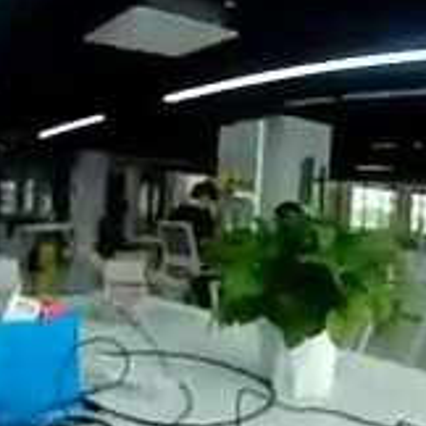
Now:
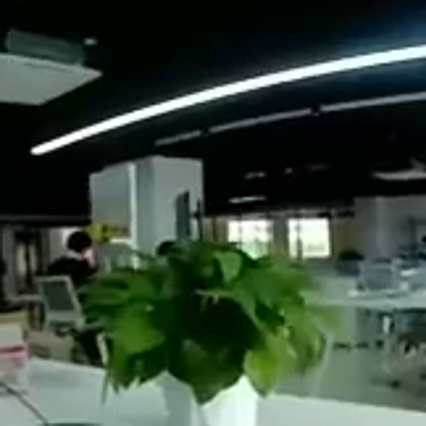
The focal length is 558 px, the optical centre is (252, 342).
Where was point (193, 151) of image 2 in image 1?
[324, 115]
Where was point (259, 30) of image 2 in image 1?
[393, 9]
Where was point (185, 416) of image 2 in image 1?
[273, 358]
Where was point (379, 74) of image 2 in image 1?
out of view
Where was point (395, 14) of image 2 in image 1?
out of view
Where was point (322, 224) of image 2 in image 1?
out of view
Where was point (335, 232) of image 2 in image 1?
out of view
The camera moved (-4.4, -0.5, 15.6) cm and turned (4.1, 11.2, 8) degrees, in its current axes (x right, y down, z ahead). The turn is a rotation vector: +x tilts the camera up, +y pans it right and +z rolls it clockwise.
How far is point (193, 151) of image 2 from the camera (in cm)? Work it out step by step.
Match in image 1: (324, 115)
Lens distortion: too large to triangulate
Depth by eye ≈ 547.4 cm
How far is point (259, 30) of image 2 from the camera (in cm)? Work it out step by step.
Match in image 1: (393, 9)
Lens distortion: too large to triangulate
Depth by eye ≈ 343.9 cm
